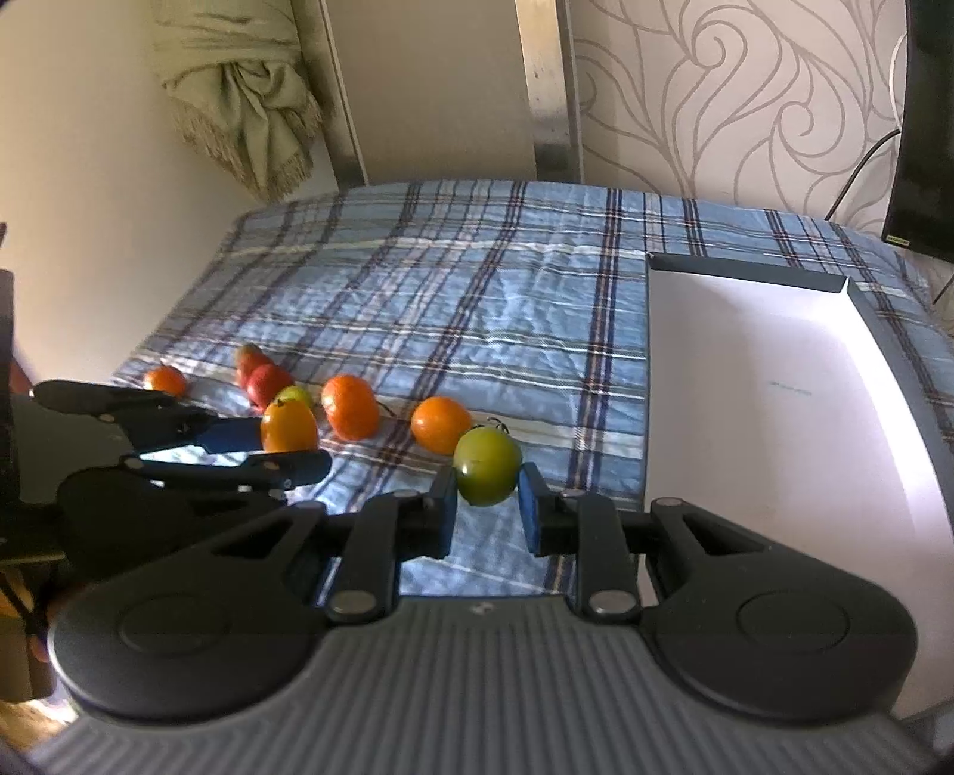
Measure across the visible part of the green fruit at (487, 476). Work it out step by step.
Actual size ≈ 2.6 cm
Edges: (487, 427), (487, 505)
Apparent size = 505 - 427 = 78 px
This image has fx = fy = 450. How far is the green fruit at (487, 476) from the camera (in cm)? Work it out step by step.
Depth = focal length * actual size / apparent size = 450 * 2.6 / 78 = 15.0 cm
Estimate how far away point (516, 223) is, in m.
0.448
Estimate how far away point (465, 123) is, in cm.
54.4
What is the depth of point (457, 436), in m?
0.230
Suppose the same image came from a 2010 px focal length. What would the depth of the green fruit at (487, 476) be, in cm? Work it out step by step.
Depth = focal length * actual size / apparent size = 2010 * 2.6 / 78 = 67.0 cm
